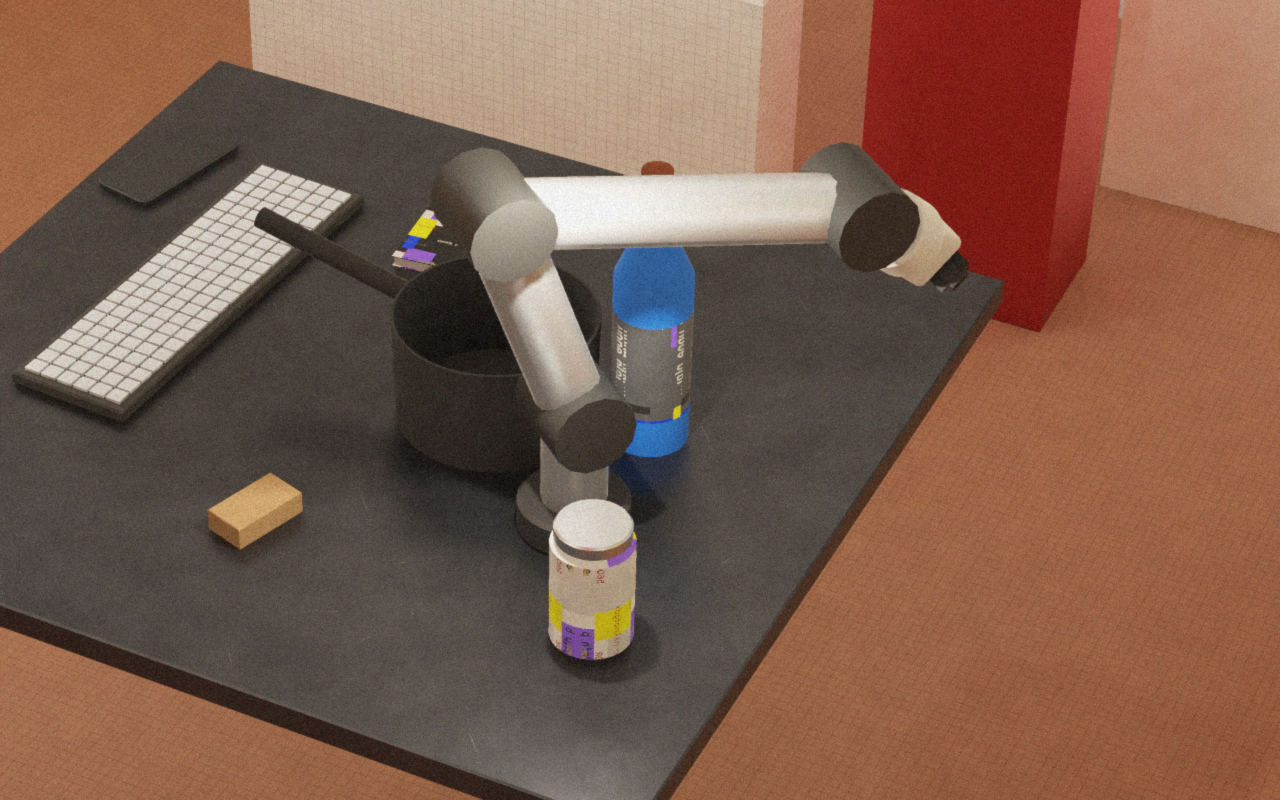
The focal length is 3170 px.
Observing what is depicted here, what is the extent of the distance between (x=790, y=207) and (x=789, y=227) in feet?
0.058

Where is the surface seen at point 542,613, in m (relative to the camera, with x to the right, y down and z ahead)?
(-0.087, 0.191, 2.836)

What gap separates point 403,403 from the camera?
3.009 meters

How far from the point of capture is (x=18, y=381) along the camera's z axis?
3.081 m

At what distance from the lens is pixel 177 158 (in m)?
3.396

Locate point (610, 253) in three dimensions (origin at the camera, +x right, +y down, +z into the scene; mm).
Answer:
(-31, -152, 3289)

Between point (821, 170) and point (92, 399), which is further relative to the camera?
point (92, 399)

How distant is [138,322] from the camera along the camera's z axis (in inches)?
123.73

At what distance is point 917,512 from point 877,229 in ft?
4.925

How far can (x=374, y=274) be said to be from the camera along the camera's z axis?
3.043 metres

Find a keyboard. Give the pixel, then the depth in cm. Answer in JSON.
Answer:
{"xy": [183, 295], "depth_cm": 318.1}

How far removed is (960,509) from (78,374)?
1.505 meters

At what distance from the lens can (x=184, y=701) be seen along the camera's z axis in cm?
388.1

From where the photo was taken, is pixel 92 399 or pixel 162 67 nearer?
pixel 92 399

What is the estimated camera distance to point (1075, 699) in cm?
392.4

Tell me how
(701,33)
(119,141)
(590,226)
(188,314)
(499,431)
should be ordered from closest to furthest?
(590,226)
(499,431)
(188,314)
(701,33)
(119,141)

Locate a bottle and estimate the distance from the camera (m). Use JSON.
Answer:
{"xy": [654, 340], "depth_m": 2.936}

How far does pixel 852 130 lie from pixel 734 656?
7.436 ft

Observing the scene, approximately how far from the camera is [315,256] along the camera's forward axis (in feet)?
10.051
